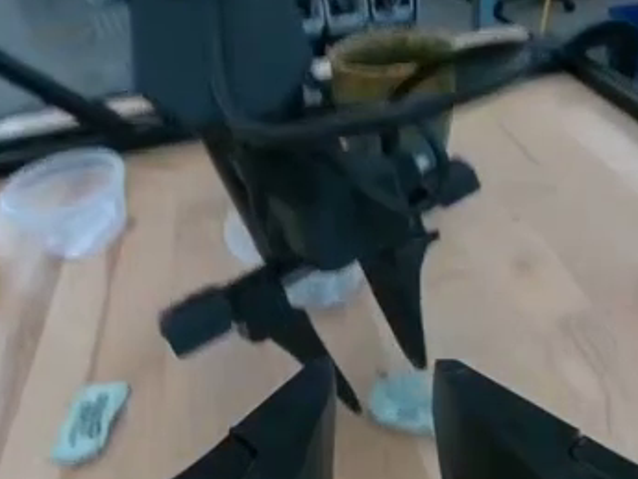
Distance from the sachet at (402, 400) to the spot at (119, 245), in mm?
297 millimeters
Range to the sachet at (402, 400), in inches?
13.1 inches
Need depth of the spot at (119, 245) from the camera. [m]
0.515 meters
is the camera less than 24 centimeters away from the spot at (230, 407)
No
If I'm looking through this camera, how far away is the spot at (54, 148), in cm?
66.1 centimeters
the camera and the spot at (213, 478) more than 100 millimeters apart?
No
